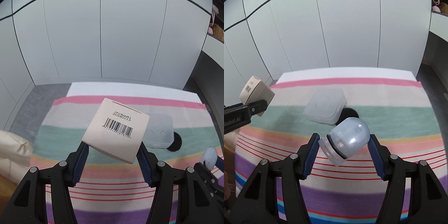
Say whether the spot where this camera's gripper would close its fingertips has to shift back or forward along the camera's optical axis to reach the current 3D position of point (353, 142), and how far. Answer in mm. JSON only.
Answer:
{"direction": "back", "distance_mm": 27}

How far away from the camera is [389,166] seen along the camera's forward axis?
0.066 metres

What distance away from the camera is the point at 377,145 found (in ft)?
0.299

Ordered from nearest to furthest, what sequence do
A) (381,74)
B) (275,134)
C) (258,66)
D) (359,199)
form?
(359,199) < (275,134) < (381,74) < (258,66)

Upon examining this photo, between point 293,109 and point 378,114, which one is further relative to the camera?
point 293,109

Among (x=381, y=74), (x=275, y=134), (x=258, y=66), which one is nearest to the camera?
(x=275, y=134)

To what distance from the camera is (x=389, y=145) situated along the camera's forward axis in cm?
18.5

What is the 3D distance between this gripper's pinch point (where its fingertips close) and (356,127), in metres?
0.029

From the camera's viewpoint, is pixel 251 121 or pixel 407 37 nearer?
pixel 251 121

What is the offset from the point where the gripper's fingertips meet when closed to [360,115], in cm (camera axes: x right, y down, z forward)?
(4.7, -2.6, 10.6)

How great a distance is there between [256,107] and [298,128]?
0.395 ft

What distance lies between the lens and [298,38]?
2.649ft

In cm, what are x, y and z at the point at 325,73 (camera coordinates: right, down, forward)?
(-3.9, -13.6, 35.5)

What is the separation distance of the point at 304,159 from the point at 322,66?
112.1cm

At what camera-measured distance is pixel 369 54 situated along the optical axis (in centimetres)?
85.2

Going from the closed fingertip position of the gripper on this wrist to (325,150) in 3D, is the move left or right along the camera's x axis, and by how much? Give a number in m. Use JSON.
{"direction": "left", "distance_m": 0.019}

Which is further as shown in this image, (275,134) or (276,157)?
(275,134)

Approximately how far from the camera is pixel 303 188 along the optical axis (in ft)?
0.524

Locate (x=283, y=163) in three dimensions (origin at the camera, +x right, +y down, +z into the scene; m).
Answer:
(-0.040, 0.039, 0.066)

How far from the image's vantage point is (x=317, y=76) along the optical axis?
352 millimetres

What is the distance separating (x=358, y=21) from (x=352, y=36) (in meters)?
0.157

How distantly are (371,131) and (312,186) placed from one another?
6.40 inches

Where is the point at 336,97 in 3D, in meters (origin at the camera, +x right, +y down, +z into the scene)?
(0.002, -0.031, 0.229)

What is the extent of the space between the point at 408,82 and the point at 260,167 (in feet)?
1.266

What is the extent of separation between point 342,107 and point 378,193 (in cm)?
19.7

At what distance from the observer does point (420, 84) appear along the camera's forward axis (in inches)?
10.46

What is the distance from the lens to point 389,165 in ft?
0.219
